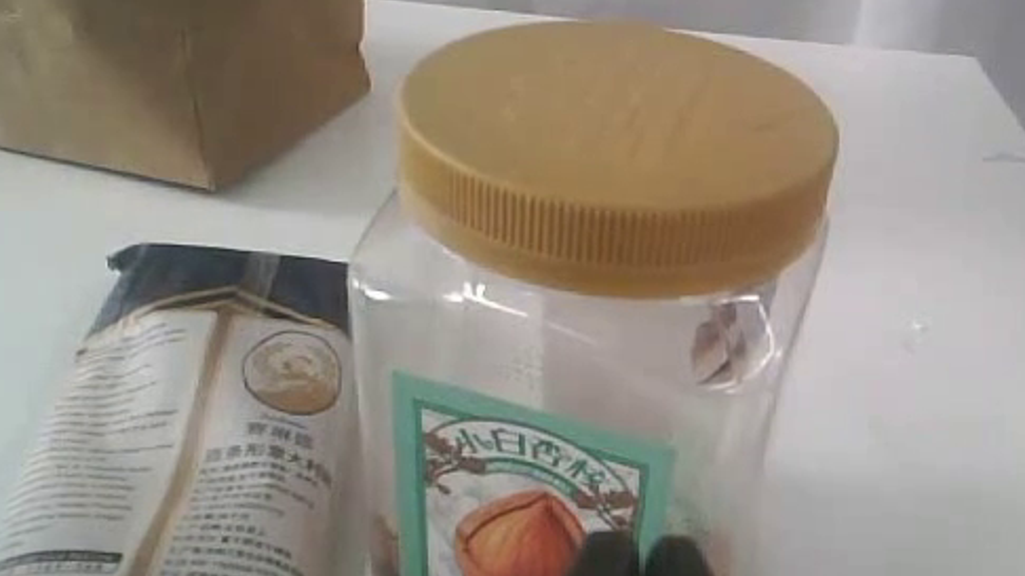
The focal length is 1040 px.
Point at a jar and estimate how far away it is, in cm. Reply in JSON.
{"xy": [606, 296], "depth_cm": 18.1}
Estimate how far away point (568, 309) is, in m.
0.187
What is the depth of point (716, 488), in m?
0.215
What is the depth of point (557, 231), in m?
0.172
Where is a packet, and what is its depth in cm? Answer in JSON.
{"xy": [184, 530], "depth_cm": 27.9}
